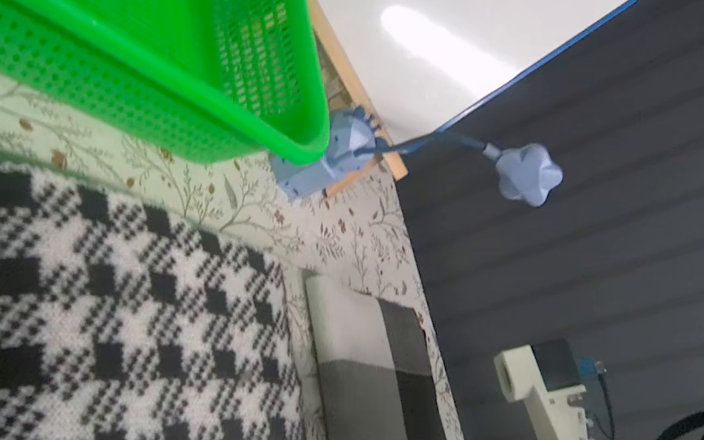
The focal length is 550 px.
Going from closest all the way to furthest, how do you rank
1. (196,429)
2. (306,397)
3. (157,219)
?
(196,429), (157,219), (306,397)

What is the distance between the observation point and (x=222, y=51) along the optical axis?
474 millimetres

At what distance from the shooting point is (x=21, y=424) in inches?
7.93

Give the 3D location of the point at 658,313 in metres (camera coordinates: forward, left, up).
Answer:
(0.708, -0.375, -0.111)

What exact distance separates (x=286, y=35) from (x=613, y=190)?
19.88 inches

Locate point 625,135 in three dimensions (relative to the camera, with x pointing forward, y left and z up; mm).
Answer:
(754, -353, 102)

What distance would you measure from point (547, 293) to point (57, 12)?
69.1 cm

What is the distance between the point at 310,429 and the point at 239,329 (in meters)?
0.144

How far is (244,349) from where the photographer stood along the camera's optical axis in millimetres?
331

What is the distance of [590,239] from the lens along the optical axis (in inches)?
29.69

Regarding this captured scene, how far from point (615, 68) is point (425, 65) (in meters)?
0.342

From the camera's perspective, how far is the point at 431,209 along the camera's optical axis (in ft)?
2.826

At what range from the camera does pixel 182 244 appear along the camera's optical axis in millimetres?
316

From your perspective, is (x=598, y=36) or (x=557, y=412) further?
(x=598, y=36)

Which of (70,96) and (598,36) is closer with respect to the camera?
(70,96)

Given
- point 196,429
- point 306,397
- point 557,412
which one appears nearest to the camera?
point 196,429

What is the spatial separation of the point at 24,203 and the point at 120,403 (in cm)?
9.5

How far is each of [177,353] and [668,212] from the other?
65.5cm

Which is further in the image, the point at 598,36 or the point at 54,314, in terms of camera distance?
the point at 598,36

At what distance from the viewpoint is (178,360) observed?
0.925ft

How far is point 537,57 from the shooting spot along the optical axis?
58.5 centimetres

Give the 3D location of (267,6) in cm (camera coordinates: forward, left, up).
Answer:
(46.8, 7.4, 16.9)

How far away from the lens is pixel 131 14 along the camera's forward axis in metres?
0.407
